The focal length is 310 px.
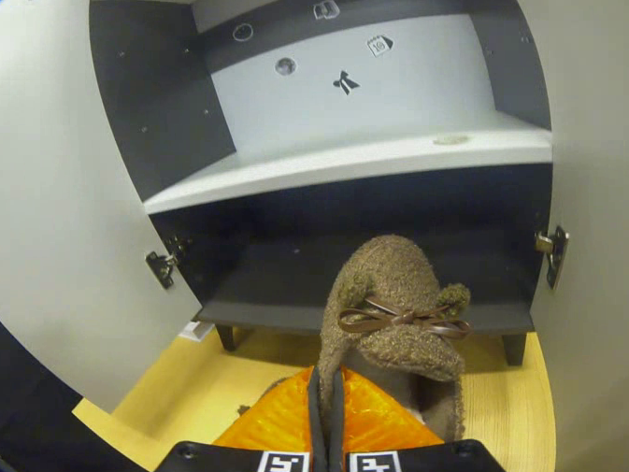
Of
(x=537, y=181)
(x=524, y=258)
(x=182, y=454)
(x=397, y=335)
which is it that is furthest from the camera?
(x=524, y=258)

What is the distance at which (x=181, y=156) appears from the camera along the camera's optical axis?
44.2 centimetres

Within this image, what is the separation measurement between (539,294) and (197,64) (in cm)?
67.1

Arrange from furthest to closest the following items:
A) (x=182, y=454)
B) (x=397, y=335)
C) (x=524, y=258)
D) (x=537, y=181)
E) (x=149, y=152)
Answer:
(x=149, y=152)
(x=524, y=258)
(x=537, y=181)
(x=397, y=335)
(x=182, y=454)

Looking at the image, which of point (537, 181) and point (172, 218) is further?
point (172, 218)

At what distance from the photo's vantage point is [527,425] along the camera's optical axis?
21.2 cm

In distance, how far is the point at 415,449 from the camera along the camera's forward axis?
6.0cm

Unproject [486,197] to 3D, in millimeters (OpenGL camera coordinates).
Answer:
(296, 77, -454)

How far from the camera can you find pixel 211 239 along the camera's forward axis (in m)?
0.486

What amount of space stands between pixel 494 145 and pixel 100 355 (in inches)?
18.62

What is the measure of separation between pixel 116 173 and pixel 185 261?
180 mm

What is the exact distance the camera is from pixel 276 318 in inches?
14.52

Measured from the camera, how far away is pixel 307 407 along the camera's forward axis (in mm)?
97

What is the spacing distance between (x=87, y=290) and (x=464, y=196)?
0.583 meters

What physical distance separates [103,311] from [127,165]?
21.7 cm

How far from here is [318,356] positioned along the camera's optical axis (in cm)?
42.8

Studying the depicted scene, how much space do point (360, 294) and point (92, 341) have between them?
1.060 ft

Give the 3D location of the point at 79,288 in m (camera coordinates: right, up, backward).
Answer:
(-0.269, -0.064, -0.261)

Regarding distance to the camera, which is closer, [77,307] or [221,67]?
[77,307]

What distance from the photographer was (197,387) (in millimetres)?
411

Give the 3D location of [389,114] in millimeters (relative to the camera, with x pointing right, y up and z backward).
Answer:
(125, 236, -463)

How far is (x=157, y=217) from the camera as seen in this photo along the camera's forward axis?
1.262 ft

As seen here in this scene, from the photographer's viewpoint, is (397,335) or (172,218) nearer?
(397,335)
